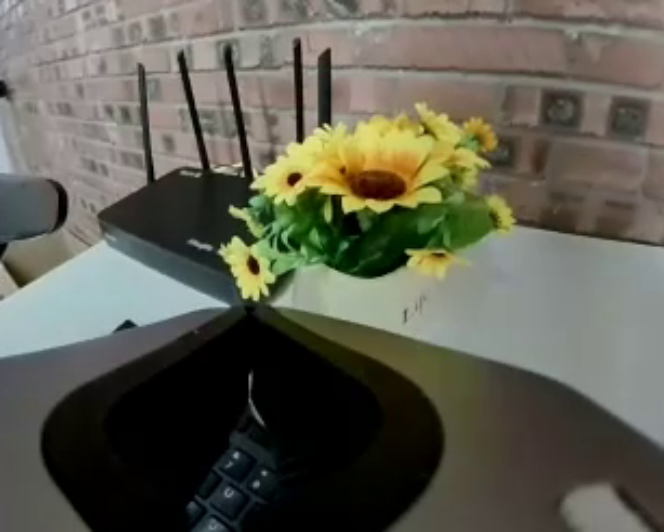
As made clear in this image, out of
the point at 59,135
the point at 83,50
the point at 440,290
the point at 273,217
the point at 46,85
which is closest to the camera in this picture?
the point at 273,217

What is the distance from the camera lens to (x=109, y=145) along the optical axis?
0.681m

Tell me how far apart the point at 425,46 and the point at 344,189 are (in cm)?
25.0

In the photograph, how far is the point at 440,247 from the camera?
19.5cm

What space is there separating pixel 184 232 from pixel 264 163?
9.13 inches

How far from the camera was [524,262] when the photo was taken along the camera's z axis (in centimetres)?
35.7

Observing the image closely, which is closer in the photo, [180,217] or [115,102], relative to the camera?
[180,217]

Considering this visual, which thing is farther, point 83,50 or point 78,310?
point 83,50

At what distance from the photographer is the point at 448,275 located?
0.348 meters

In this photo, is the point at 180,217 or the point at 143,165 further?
the point at 143,165

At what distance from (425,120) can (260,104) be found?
0.325 m

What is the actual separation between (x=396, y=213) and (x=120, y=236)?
30.7 cm

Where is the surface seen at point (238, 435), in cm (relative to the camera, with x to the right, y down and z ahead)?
(-5.1, 10.5, 19.8)

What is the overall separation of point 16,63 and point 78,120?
0.565 metres

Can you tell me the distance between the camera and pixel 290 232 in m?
0.224

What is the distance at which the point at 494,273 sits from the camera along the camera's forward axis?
0.348m

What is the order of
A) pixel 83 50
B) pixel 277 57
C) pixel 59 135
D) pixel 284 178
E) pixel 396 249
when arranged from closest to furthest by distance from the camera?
1. pixel 284 178
2. pixel 396 249
3. pixel 277 57
4. pixel 83 50
5. pixel 59 135

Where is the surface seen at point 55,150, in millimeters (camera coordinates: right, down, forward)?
(-1003, -354, 867)

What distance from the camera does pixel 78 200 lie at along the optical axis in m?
0.956

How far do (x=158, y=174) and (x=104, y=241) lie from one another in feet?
1.149

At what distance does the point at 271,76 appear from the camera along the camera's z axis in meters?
0.403

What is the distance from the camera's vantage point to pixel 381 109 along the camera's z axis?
1.250 ft

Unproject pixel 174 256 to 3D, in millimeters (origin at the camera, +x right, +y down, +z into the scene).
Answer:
(-151, -3, 300)
